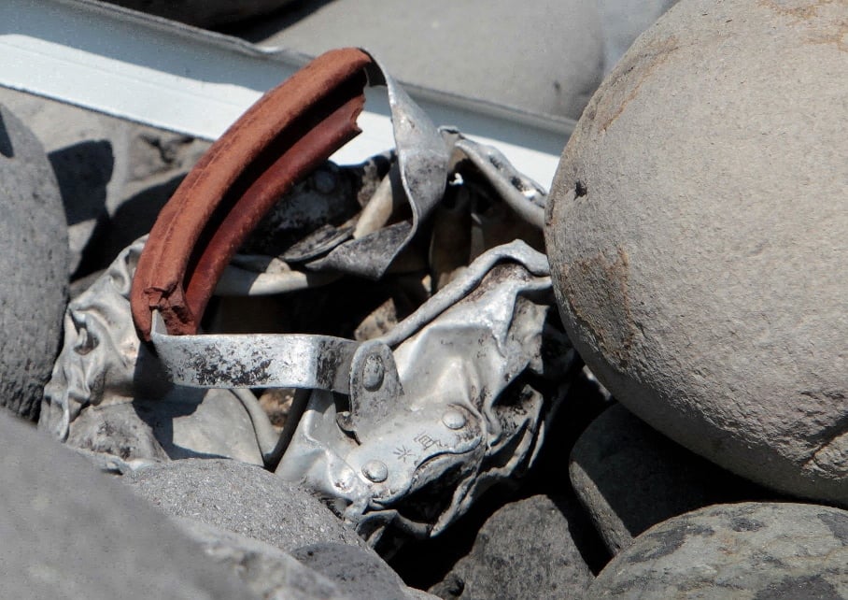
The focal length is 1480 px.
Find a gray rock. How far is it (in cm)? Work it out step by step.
Location: (241, 502)
Edges: (129, 474), (364, 543)
Span in the image = sqrt((364 - 129)**2 + (543 - 474)**2) = 245 px
Real span ~ 6.8 cm
Depth = focal length * real span / span in the image = 1480 * 6.8 / 245 = 41.1 cm
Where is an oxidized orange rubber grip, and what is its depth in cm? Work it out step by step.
Location: (245, 186)
Edges: (133, 318), (357, 51)
Span in the image = sqrt((357 - 133)**2 + (318 - 51)**2) = 349 px
Real span ~ 11.6 cm
Depth = focal length * real span / span in the image = 1480 * 11.6 / 349 = 49.2 cm
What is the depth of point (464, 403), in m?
0.477
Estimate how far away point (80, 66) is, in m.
0.571
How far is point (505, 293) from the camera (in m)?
0.487
